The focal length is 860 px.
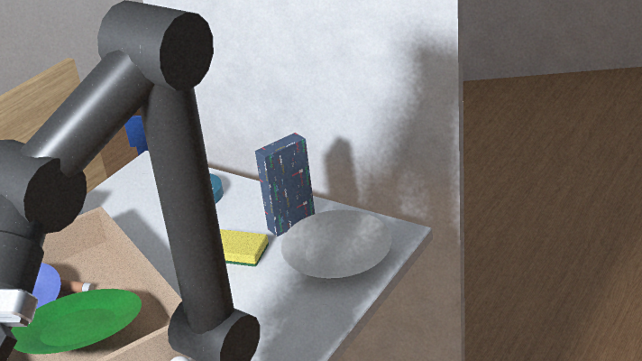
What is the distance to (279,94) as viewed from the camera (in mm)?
1780

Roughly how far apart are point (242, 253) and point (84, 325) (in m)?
0.307

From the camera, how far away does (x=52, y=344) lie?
135.0cm

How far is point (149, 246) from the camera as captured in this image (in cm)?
164.0

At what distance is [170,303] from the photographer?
141.6 cm

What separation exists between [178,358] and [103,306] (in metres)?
0.206

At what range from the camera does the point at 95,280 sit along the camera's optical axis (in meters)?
1.565

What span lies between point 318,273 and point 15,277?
27.44 inches

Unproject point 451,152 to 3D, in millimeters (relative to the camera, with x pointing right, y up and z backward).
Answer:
(246, 54, -1617)

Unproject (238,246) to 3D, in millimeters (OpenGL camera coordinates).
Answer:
(-151, -121, -1571)

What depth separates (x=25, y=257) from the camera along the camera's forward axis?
0.897m

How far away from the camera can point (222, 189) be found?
1758 millimetres

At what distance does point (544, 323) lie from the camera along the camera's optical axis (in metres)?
2.690

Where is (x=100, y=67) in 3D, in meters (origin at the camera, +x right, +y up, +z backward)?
(-0.238, 0.122, -0.929)

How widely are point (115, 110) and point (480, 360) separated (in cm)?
190.5

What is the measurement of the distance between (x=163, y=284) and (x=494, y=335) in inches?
59.69

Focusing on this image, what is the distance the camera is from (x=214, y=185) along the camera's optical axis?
1.781 meters
